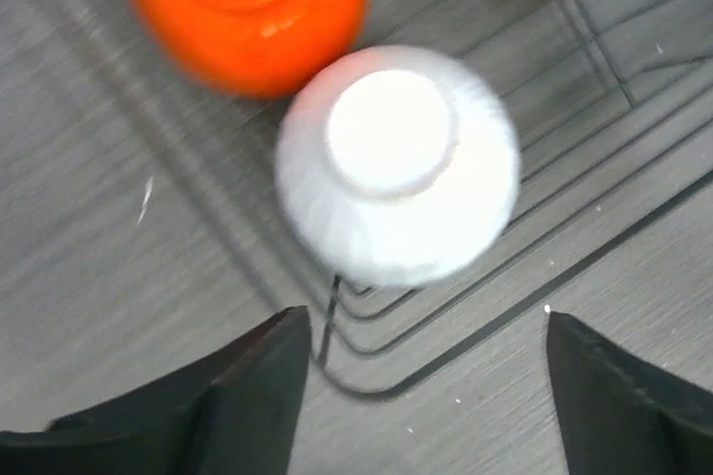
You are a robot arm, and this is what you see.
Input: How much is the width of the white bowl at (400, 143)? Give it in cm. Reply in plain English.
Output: I'd put it at 10.6 cm.
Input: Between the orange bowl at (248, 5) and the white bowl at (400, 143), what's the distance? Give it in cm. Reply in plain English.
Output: About 8.0 cm.
